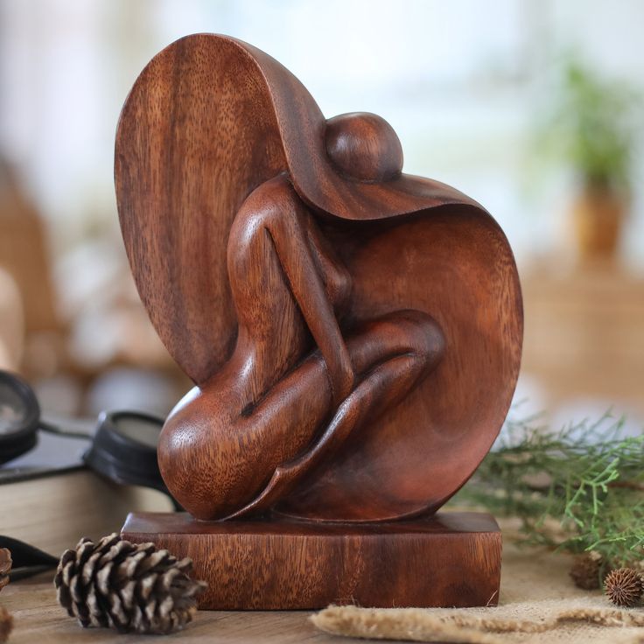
Q1. Test: the wooden sculpture at [312, 340] width greater than 40 cm?
A1. No.

Q2. Which object is physically larger, the pine cone at [126, 585] or the wooden sculpture at [312, 340]?
A2. wooden sculpture

Q3. What length does the square wooden base at [334, 559] have? Give it in centimeters. Digits only.
A3. 16.6

Q4. Before I do anything, I need to know how wide the pine cone at [126, 585] is. Give it in centimeters. Digits only.
A4. 3.6

Q5. Depth estimate for the pine cone at [126, 585], please. Give it in centimeters. Digits only.
A5. 58.3

Q6. how far apart the wooden sculpture at [312, 340] and the pine cone at [126, 585]
Give it in centimeters. Digits only.
A6. 15.2

